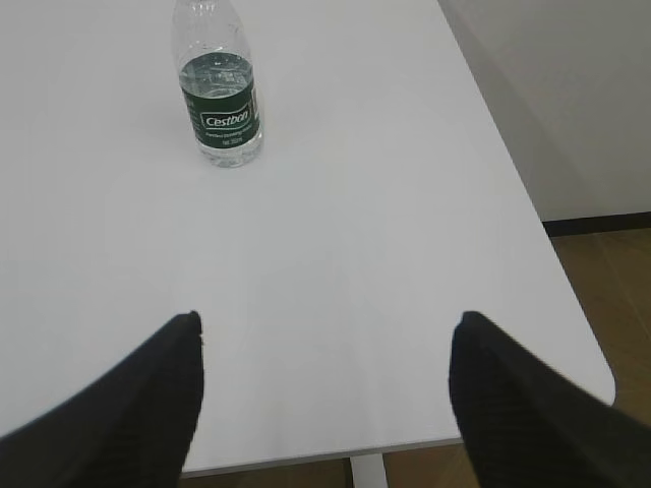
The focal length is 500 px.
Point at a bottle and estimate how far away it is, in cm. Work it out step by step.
Pixel: (216, 85)
Endpoints: (181, 88), (253, 73)
Apparent size = sqrt((253 - 181)**2 + (88 - 73)**2) = 74 px
True size ~ 5.5 cm
Depth = focal length * true size / apparent size = 500 * 5.5 / 74 = 37.2 cm
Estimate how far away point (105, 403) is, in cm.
8.0
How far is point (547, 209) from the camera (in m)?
1.17
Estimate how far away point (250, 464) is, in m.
0.30
